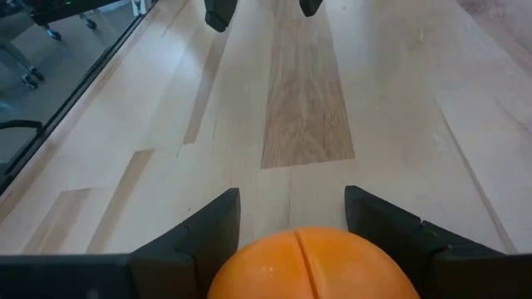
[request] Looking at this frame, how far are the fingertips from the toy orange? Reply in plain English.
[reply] Around 51 mm, I'd say.
